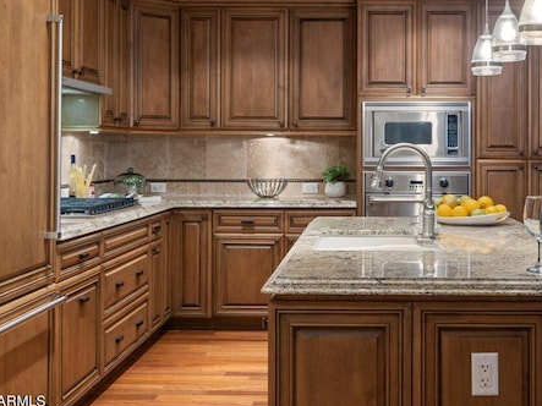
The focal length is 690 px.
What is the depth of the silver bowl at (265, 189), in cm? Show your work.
Edges: (246, 182), (288, 182)
True size ~ 32.4 cm
Size in the image = 288 - 246 = 42 px
Depth = focal length * true size / size in the image = 690 * 32.4 / 42 = 532.3 cm
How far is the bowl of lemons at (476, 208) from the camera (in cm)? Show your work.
Edges: (435, 208), (509, 212)
True size ~ 33.5 cm
Size in the image = sqrt((509 - 435)**2 + (212 - 208)**2) = 74 px
Depth = focal length * true size / size in the image = 690 * 33.5 / 74 = 312.4 cm
